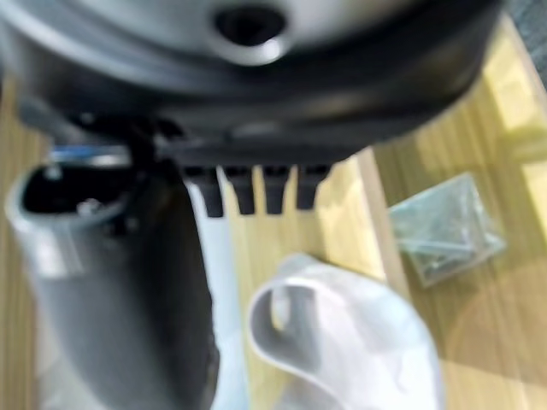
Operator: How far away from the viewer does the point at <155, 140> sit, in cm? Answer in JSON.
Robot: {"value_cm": 6.3}
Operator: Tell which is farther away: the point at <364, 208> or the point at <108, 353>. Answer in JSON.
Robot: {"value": "point at <364, 208>"}
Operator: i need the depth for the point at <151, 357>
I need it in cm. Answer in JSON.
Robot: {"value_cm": 6.9}
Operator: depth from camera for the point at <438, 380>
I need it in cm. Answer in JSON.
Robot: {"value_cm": 11.6}
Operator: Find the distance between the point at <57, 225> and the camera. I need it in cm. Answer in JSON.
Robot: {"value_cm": 4.9}
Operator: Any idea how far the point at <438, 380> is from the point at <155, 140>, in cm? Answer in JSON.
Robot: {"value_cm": 14.9}
